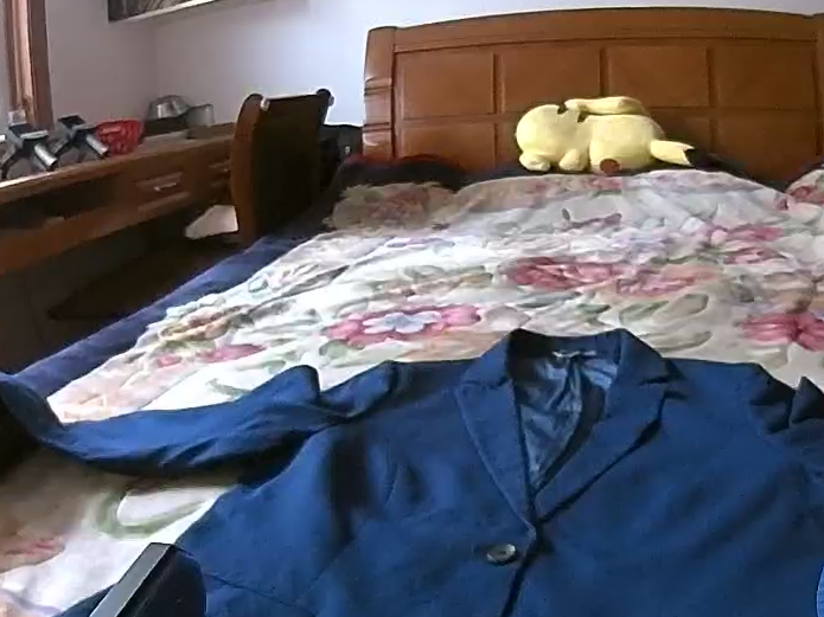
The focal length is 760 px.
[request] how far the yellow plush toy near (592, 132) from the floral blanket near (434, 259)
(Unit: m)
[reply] 0.75
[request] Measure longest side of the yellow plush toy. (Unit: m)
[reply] 0.38
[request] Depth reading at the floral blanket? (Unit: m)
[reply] 1.39
